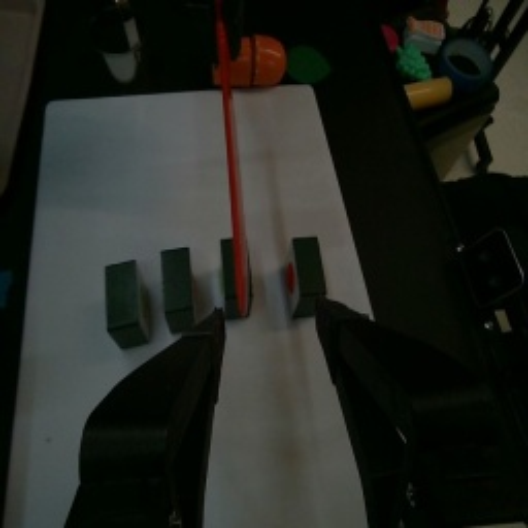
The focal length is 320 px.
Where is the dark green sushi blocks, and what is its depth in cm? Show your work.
Position in the image: (182, 289)
Opposite edges: (163, 291), (189, 289)
Apparent size = √((189 − 163)² + (291 − 289)²) = 26 px
Real size ≈ 1.7 cm
Distance = focal length × real size / apparent size = 320 × 1.7 / 26 = 20.9 cm
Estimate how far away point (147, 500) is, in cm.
6.8
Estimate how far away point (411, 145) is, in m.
0.32
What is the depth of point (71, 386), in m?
0.21
